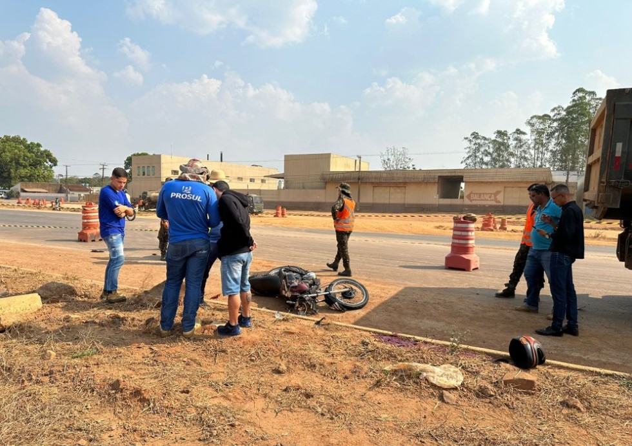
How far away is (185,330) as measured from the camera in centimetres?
443

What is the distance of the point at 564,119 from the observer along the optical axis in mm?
65375

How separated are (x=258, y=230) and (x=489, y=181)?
34536 millimetres

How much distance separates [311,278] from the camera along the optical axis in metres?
6.18

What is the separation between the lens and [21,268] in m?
7.91

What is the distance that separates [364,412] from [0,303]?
14.6ft

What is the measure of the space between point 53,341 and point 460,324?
4.86 metres

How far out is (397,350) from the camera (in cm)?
420

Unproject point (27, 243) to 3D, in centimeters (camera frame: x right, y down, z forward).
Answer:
(-958, 66, 1334)

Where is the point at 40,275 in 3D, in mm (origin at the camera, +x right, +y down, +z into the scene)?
(-4991, 957, 7277)

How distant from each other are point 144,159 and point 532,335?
7349 cm

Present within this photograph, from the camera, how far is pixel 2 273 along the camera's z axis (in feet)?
24.4

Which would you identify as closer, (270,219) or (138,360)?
(138,360)

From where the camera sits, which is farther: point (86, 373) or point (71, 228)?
point (71, 228)

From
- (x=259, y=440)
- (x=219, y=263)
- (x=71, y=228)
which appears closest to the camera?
(x=259, y=440)

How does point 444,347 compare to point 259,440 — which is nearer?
point 259,440

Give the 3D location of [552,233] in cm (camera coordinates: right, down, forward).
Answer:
(331, 14, 563)

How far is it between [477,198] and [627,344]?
44.5 m

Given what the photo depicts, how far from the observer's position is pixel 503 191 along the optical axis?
4525 cm

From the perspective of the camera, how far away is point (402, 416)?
304 centimetres

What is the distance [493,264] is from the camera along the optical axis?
10891 millimetres

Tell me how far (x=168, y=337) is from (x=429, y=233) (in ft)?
66.8

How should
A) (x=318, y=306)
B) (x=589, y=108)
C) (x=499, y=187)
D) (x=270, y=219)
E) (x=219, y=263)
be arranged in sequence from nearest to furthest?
(x=318, y=306) < (x=219, y=263) < (x=270, y=219) < (x=499, y=187) < (x=589, y=108)
